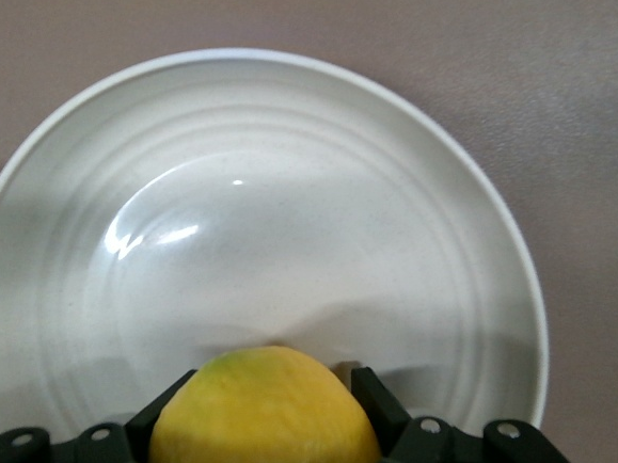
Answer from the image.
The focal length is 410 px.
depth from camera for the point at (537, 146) about 5.8 inches
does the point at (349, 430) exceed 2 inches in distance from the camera yes
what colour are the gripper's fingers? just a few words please they're black
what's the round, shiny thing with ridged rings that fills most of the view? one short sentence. it's a plate.
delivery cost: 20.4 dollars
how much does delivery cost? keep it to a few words 20.4 dollars
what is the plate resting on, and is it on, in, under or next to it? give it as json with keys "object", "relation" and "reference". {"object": "plate", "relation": "on", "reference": "brownish surface"}
